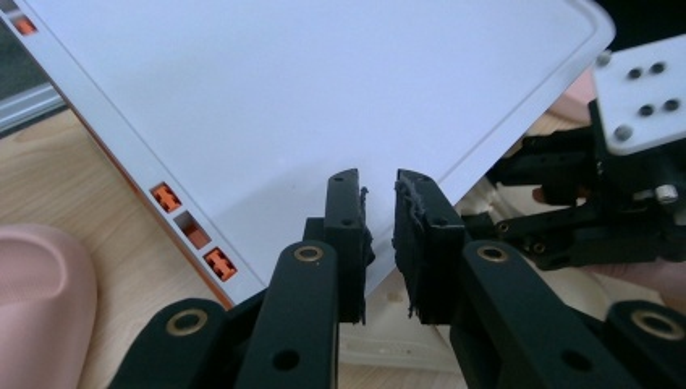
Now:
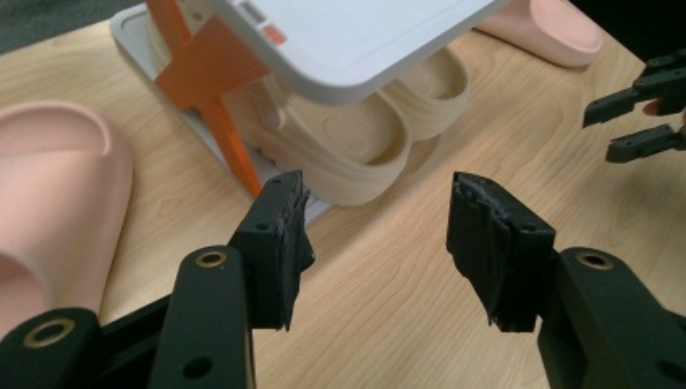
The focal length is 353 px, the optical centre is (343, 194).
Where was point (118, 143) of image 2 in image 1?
[79, 271]
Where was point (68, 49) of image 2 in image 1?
[33, 144]
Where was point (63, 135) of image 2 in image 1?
[14, 267]
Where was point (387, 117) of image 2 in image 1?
hidden
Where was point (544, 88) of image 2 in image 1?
hidden
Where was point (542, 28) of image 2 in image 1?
hidden
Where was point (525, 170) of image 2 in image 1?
hidden
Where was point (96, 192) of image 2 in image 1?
[46, 345]
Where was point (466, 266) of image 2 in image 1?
on the gripper
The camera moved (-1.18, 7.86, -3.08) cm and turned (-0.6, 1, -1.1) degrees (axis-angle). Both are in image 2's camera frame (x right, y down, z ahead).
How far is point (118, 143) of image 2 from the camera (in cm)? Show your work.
In image 1: (79, 271)
Lens distortion: small
Corrected for the turn = (79, 271) rotated by (0.6, -1, 1.1) degrees = (68, 263)
Parallax in y = 263 - 143 = 120 px
Pixels from centre = 263 - 194 = 69 px
Depth = (focal length * move down - pixels from centre * move ahead) / parallax = (353 * 7.86 - 69 * (-3.08)) / 120 = (2774.58 - (-212.52)) / 120 = 2987.1 / 120 = 24.9 cm
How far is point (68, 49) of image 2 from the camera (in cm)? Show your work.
In image 1: (33, 144)
Lens distortion: small
Corrected for the turn = (33, 144) rotated by (0.6, -1, 1.1) degrees = (22, 133)
Parallax in y = 133 - 49 = 84 px
Pixels from centre = 133 - 194 = -61 px
Depth = (focal length * move down - pixels from centre * move ahead) / parallax = (353 * 7.86 - (-61) * (-3.08)) / 84 = (2774.58 - 187.88) / 84 = 2586.7 / 84 = 30.8 cm
